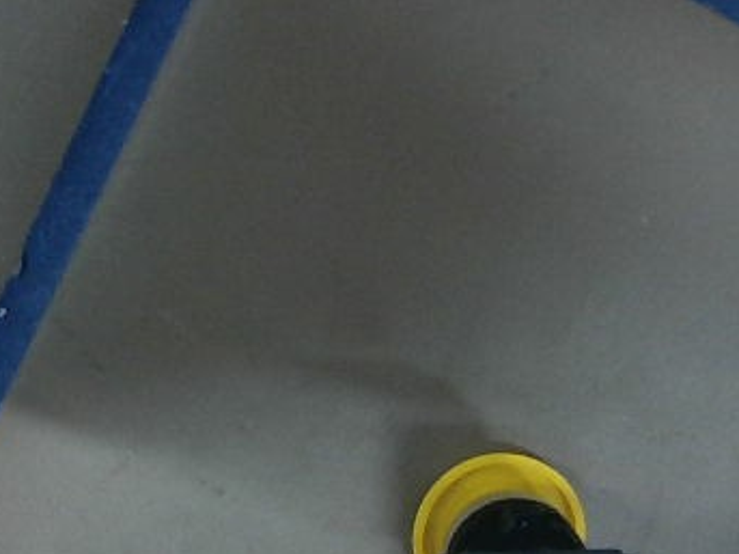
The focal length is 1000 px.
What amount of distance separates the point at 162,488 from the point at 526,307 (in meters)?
0.090

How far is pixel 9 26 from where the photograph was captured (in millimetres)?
200

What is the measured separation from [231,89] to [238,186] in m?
0.020

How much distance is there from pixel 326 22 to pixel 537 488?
0.364ft

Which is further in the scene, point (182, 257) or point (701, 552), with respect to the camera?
point (701, 552)

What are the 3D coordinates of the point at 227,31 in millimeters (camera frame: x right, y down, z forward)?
(-30, -51, 205)

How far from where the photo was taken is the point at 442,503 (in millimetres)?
223

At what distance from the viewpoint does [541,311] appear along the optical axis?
22.4 centimetres

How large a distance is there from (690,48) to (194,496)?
146 mm

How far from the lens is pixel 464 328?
22.2cm

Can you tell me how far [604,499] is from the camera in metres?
0.233

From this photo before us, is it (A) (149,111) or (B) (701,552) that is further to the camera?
(B) (701,552)

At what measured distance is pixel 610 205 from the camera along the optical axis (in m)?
0.221

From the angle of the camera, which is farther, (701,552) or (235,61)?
(701,552)

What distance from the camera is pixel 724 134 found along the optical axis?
0.221 meters

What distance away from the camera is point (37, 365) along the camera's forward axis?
8.39 inches

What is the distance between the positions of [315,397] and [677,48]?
109mm

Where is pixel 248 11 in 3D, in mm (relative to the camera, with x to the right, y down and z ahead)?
(-25, -55, 205)

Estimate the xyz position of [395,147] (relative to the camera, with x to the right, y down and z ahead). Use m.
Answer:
(0.005, -0.028, 0.213)

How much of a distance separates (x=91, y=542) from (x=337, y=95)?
0.367 ft

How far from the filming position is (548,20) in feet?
0.696
